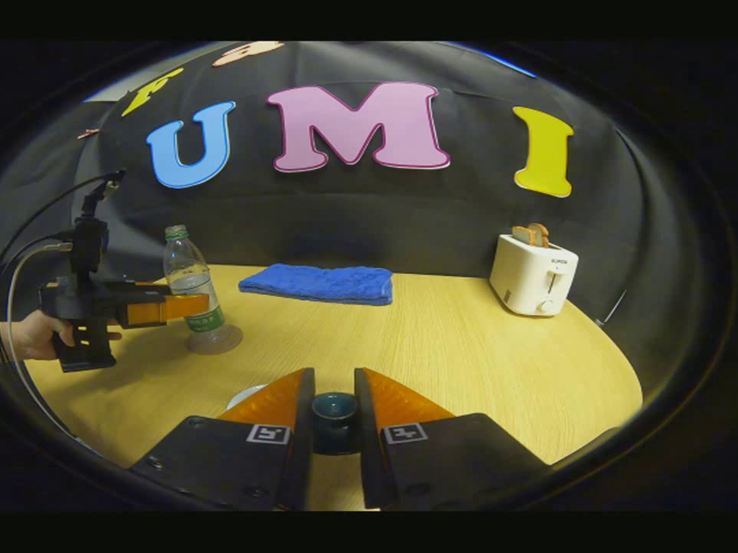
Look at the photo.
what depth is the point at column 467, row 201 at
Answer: 51.0 centimetres
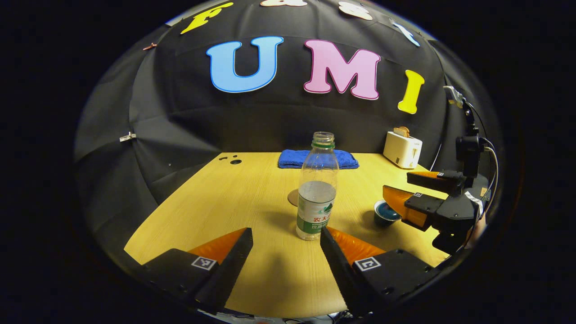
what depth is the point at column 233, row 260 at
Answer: 8.2 centimetres
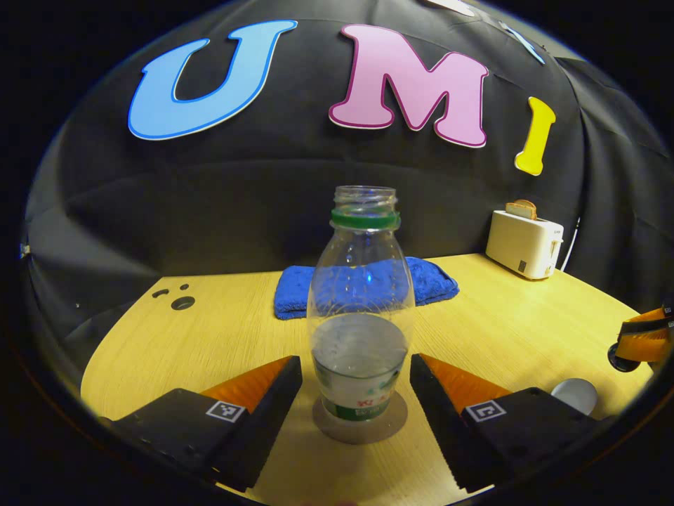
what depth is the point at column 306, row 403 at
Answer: 18.2 centimetres
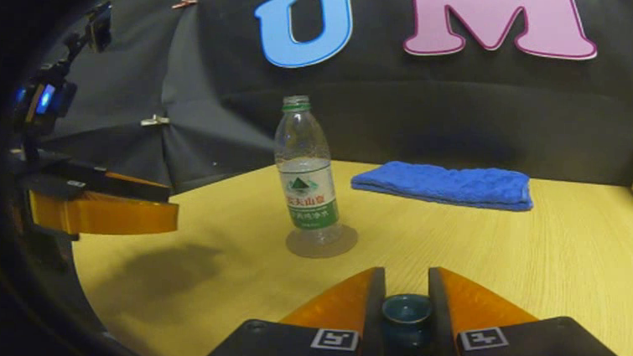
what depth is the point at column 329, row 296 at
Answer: 11.1 centimetres
